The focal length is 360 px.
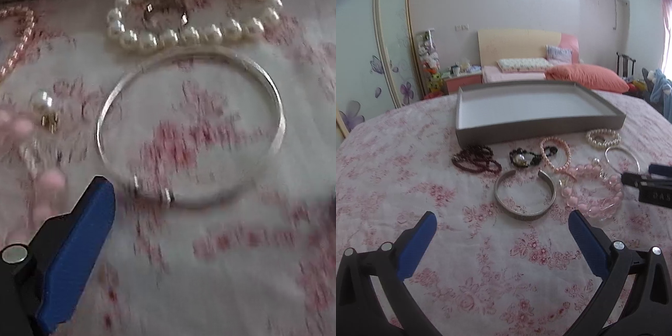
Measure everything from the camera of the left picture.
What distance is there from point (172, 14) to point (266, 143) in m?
0.079

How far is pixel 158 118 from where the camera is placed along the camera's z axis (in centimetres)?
13.9

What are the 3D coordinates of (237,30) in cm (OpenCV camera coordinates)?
(2.9, -5.8, 14.4)

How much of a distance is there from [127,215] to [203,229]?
2.6cm

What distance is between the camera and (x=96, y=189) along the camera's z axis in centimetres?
11.2

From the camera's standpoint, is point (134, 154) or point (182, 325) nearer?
point (182, 325)

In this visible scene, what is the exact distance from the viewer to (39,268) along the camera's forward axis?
0.262ft

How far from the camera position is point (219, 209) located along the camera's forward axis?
12.2cm

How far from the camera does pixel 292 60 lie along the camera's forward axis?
13.9 centimetres

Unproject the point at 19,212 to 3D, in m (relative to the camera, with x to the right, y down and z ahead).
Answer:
(-0.058, 0.020, 0.133)

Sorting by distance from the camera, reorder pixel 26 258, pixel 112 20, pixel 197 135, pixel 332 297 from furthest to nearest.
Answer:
1. pixel 112 20
2. pixel 197 135
3. pixel 332 297
4. pixel 26 258

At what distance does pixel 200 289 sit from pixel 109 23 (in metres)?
0.122

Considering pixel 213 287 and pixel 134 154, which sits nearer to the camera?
pixel 213 287

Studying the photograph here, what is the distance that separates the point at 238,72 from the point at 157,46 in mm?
37

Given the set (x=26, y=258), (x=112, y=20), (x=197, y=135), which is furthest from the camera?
(x=112, y=20)

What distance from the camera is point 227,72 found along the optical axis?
0.142 meters

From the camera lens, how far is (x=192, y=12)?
6.25 inches

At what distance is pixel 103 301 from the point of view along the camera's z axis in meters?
0.116

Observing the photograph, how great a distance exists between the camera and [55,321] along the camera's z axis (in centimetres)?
7.4

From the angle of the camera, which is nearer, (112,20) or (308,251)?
(308,251)

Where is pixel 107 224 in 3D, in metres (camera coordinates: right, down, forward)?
(-0.020, 0.019, 0.116)

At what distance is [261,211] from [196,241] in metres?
0.024

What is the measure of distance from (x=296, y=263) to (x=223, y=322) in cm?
3.0
